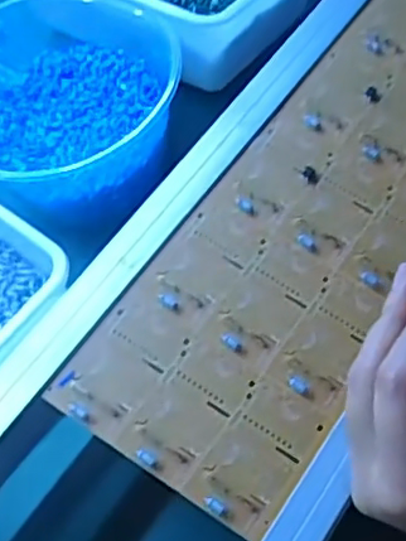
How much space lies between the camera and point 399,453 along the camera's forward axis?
22.6 centimetres

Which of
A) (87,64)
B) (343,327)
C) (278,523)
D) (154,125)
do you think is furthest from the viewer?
(87,64)

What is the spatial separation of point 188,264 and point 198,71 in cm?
16.4

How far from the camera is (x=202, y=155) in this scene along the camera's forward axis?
38.3cm

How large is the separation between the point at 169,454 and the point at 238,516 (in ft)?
0.132

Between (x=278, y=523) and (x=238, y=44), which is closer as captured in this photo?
(x=278, y=523)

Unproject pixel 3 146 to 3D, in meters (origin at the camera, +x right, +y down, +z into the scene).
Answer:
(-0.117, -0.073, 0.452)

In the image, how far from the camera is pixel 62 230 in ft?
1.507

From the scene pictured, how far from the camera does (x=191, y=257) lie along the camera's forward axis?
0.359 meters

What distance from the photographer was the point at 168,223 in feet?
1.207

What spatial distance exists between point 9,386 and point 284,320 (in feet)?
0.421

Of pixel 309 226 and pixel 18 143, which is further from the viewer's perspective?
pixel 18 143

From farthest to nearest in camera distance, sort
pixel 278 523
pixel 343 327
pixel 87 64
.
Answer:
pixel 87 64
pixel 343 327
pixel 278 523

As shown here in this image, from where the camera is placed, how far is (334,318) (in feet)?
1.116

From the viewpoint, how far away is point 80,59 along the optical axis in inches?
18.70

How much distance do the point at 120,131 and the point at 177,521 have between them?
9.01 inches

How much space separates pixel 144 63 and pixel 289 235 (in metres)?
0.173

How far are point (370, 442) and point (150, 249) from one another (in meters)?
0.162

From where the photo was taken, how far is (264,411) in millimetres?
323

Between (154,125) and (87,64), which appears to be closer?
(154,125)

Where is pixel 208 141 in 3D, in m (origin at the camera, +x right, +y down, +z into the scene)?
(0.004, -0.067, 0.387)

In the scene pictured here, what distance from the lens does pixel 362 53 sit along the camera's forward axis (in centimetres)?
40.7

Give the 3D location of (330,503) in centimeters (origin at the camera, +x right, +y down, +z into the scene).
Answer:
(5.5, 10.1, 30.5)
